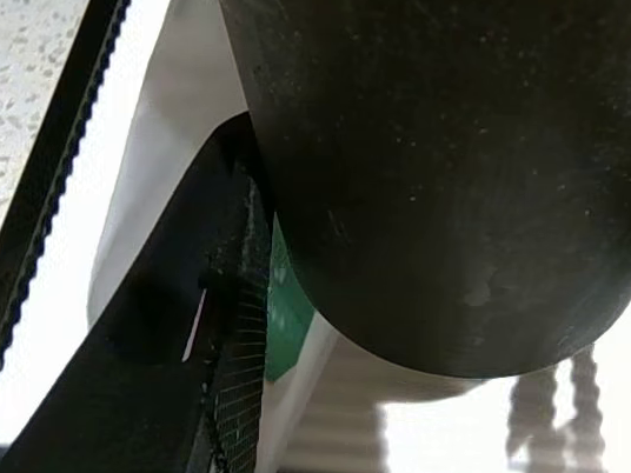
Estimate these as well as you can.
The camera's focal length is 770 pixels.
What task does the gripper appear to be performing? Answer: The gripper appears to be grasping or handling a rounded object above a pale surface.
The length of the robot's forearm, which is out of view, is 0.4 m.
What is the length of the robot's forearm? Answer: The length of the robot's forearm is stated to be 0.4 m.
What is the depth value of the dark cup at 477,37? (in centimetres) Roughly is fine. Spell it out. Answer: Seven centimetres.
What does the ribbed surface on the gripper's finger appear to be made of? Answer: Black rubber or plastic
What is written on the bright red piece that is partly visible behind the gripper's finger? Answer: The piece partly visible behind the gripper's finger is green rather than red, and no writing can be made out on it.
